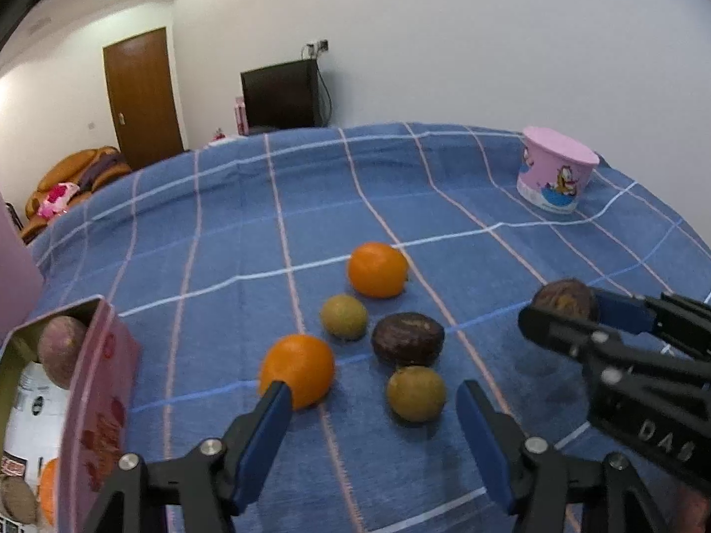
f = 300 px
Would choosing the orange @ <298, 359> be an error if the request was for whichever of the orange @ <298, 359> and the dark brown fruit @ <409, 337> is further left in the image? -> no
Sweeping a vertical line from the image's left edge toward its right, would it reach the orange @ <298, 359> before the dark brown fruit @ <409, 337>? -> yes
